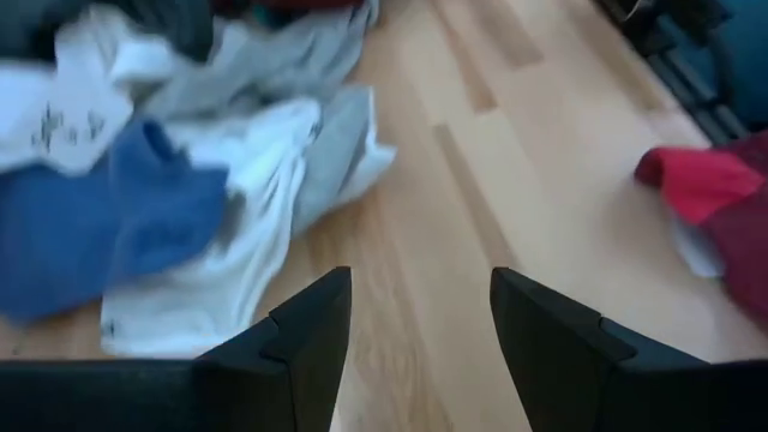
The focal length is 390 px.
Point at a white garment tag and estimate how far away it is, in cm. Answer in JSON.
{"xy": [70, 124], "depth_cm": 19.9}
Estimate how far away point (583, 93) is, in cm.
23.8
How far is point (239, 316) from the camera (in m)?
0.184
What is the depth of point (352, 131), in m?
0.192
